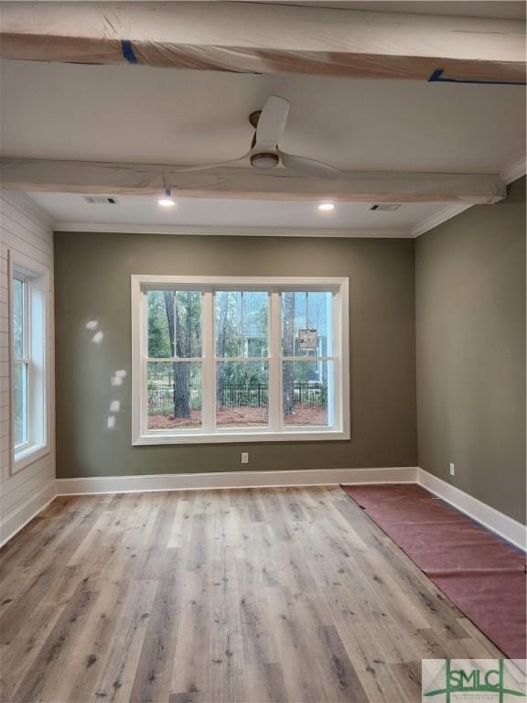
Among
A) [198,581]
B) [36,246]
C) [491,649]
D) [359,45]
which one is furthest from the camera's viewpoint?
[36,246]

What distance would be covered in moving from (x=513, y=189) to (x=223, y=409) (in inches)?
135

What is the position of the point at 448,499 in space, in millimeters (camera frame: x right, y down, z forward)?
(1824, 1454, 4141)

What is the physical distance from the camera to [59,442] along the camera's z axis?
4445mm

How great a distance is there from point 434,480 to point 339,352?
168 centimetres

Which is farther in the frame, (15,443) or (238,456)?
(238,456)

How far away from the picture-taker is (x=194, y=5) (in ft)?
5.43

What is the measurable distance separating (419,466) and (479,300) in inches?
81.8

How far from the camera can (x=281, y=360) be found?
483 cm

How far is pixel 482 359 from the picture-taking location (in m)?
3.65

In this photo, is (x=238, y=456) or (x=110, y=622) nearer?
(x=110, y=622)

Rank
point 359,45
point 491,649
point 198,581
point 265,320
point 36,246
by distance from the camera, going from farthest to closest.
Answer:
point 265,320 → point 36,246 → point 198,581 → point 491,649 → point 359,45

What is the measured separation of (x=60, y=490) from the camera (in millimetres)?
4434

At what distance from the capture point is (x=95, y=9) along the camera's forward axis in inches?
63.4

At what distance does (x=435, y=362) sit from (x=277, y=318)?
5.79ft

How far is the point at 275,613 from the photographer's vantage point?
2.36 metres

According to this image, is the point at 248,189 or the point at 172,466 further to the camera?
the point at 172,466

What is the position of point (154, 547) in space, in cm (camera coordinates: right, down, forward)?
(-83, 149, 319)

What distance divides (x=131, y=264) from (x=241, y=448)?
2.36 meters

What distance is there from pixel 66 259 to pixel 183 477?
104 inches

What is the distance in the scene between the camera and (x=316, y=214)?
4.18m

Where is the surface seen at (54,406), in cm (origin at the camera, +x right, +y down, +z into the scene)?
(-220, 58, 443)

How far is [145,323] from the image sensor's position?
15.4 feet
